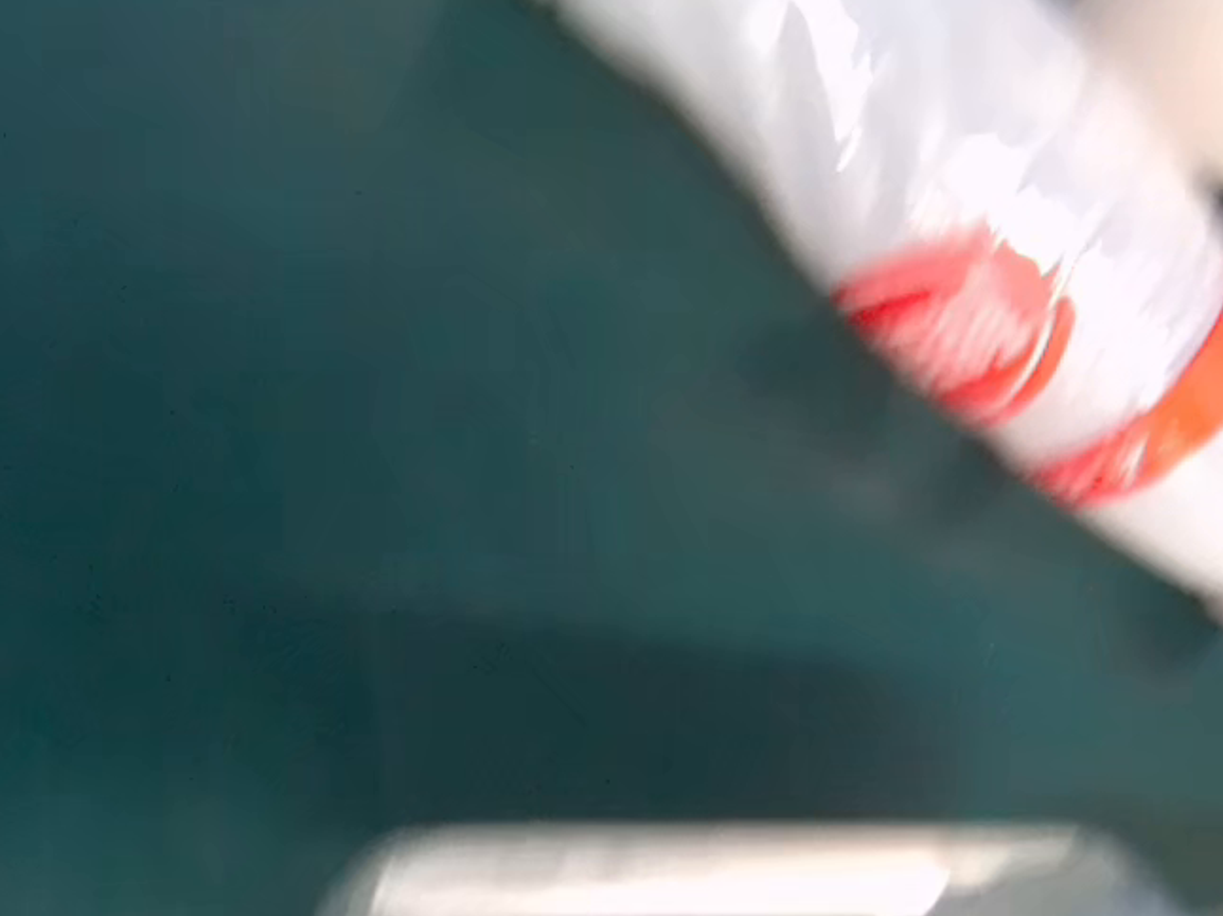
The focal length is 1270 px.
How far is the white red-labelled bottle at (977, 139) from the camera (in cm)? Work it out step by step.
Real size ≈ 5.4 cm
Edges: (802, 266), (1092, 56)
Size in the image = √((1092 − 802)² + (266 − 56)²) = 358 px
Distance from the camera = focal length × real size / size in the image = 1270 × 5.4 / 358 = 19.2 cm
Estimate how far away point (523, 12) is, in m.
0.223
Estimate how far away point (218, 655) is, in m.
0.199
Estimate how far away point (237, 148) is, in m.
0.206
